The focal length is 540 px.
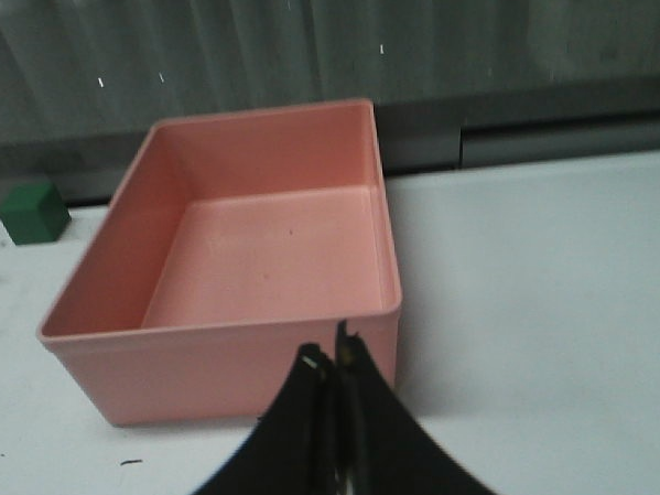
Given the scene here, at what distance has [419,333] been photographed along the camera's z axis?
0.455 meters

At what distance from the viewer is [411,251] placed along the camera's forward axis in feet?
1.764

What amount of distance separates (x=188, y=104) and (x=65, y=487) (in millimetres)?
428

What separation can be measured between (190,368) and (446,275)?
252mm

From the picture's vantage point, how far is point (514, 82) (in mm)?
595

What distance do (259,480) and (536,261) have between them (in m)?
0.484

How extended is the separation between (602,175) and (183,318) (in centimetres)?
46.9

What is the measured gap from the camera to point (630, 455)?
1.168ft

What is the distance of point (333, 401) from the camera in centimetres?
9.5

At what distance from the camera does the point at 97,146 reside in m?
0.617

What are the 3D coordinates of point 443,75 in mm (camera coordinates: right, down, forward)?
(132, -200, 630)

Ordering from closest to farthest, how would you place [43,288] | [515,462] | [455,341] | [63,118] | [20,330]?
[515,462] < [455,341] < [20,330] < [43,288] < [63,118]

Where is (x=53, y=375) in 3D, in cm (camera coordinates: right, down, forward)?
(-23.4, 10.8, 46.2)

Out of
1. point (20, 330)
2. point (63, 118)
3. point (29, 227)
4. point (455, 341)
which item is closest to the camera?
point (455, 341)

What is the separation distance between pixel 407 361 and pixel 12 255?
0.458 m

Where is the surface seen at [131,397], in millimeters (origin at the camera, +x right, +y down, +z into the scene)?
(-140, 106, 386)

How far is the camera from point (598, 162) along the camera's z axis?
62.6 centimetres

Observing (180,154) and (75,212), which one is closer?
(180,154)

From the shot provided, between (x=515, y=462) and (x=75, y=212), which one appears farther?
(x=75, y=212)

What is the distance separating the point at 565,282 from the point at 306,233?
25.3cm

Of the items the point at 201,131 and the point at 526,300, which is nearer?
the point at 526,300

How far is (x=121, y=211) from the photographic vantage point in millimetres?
483

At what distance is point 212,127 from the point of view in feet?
1.928
